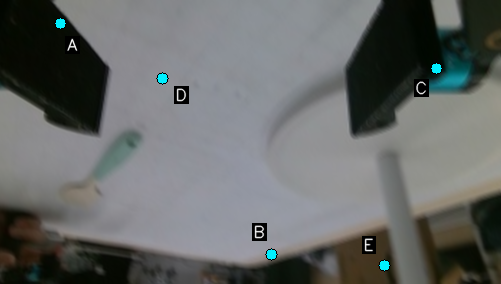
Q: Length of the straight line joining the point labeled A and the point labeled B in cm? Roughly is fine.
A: 69 cm or so.
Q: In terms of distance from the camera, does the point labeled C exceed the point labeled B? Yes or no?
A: No.
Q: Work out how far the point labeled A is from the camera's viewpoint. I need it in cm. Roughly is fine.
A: Around 8 cm.
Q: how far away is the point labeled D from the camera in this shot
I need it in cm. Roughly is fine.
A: Around 22 cm.
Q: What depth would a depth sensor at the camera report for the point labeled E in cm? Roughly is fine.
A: Looks like 169 cm.
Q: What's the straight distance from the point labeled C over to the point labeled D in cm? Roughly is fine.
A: I get 19 cm.
